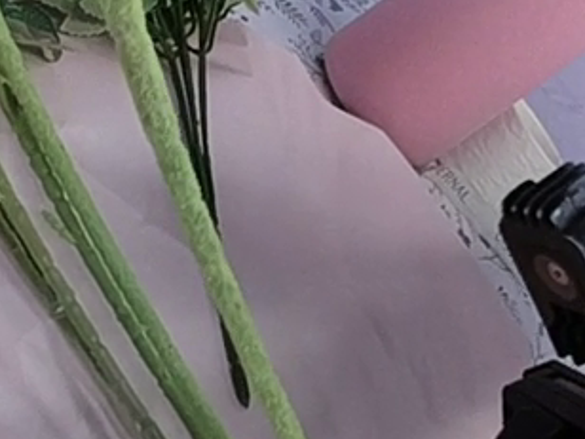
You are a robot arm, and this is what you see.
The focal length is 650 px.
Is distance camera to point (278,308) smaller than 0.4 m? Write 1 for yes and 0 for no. 1
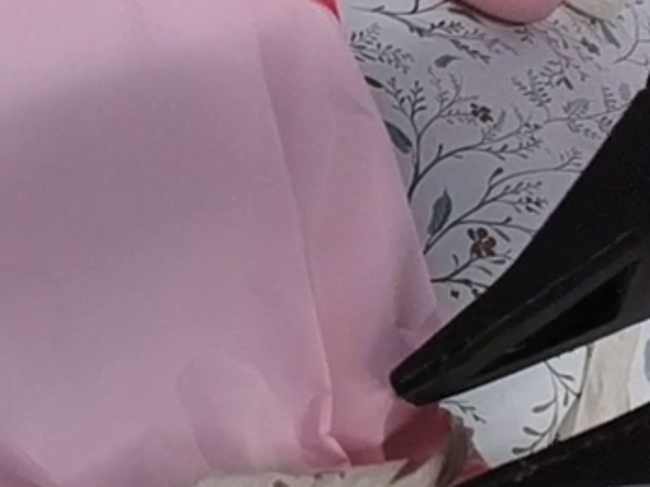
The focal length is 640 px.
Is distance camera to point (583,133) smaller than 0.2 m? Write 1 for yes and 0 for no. 0
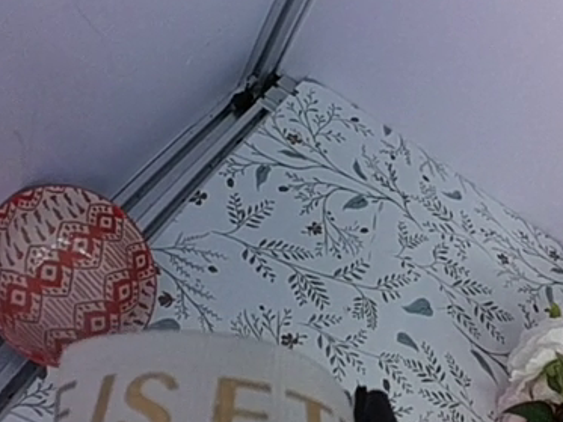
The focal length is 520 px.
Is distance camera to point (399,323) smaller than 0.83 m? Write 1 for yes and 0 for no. 1
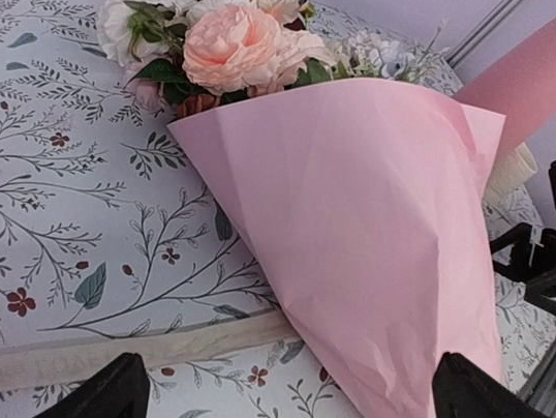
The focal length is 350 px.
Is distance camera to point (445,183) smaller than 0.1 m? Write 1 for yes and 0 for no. 0
